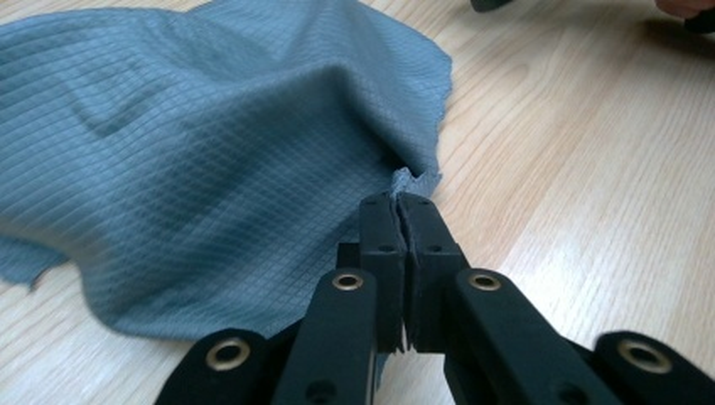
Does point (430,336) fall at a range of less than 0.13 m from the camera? Yep
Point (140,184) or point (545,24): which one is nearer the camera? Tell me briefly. Point (140,184) is nearer.
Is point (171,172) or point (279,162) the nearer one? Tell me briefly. Point (171,172) is closer to the camera.
